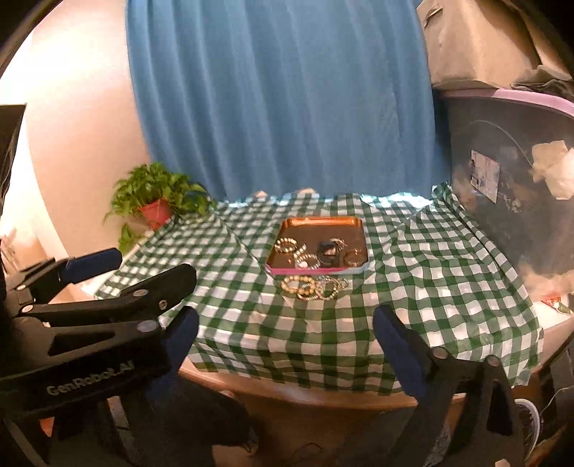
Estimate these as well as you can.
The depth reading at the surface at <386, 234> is 58.7 cm.
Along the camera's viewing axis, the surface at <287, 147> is 79.8 cm out.
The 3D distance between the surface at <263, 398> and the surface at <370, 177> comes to 93.1 cm.
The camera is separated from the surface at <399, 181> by 70.3 cm.
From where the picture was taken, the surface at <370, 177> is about 73.0 cm away.
